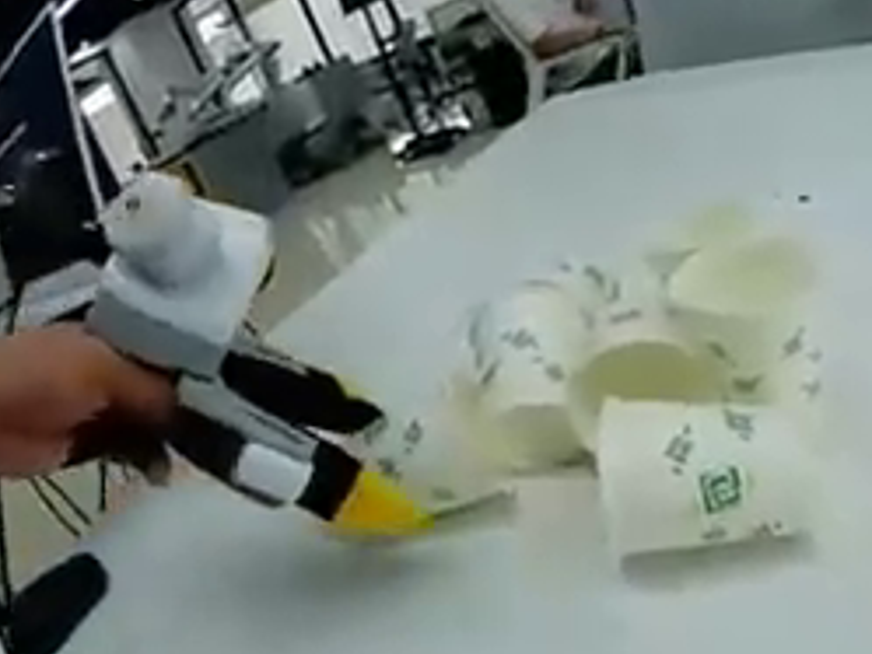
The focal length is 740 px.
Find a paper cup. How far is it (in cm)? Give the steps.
Pixel: (684, 473)
Edge pixels: (709, 407), (709, 543)
Size in pixels = 543 − 407 = 136 px
Real size ≈ 5.5 cm
Depth = focal length × real size ÷ size in pixels = 740 × 5.5 ÷ 136 = 29.9 cm
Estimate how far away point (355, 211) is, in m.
4.00
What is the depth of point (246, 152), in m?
4.48
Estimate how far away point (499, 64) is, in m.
3.78
